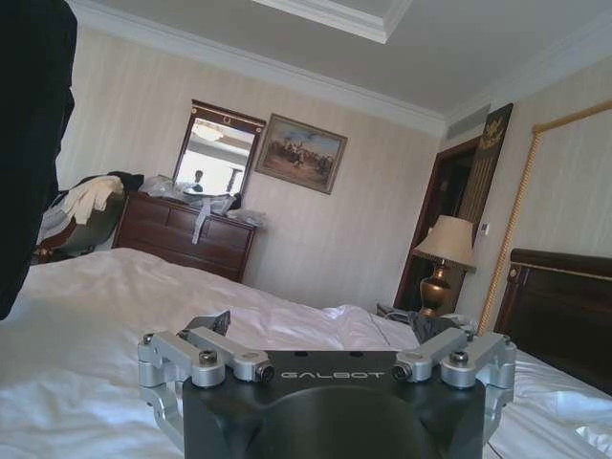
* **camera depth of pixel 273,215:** 383 cm
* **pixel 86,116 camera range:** 368 cm
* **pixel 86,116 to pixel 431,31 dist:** 323 cm
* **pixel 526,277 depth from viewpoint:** 201 cm
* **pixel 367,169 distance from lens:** 389 cm
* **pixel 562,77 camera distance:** 227 cm
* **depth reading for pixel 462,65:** 287 cm
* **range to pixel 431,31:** 255 cm
